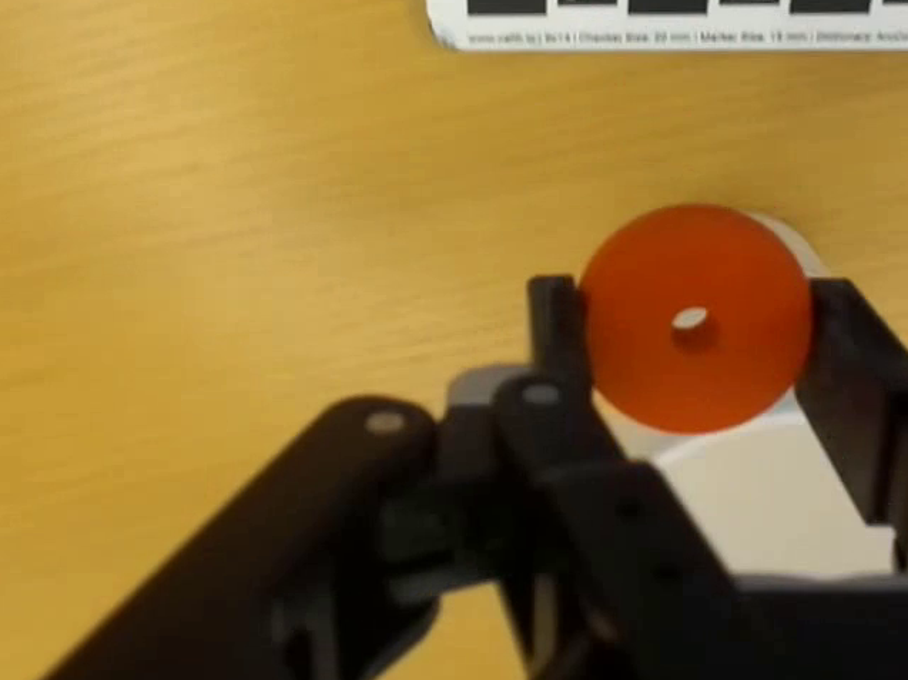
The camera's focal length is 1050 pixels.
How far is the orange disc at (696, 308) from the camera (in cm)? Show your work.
Physical span ≈ 3.6 cm
Edges: (686, 205), (709, 430)
Span in the image = √((709 - 686)² + (430 - 205)²) = 226 px
Depth = focal length × physical span / span in the image = 1050 × 3.6 / 226 = 16.7 cm
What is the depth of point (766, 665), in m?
0.075
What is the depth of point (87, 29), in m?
0.274
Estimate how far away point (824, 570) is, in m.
0.352
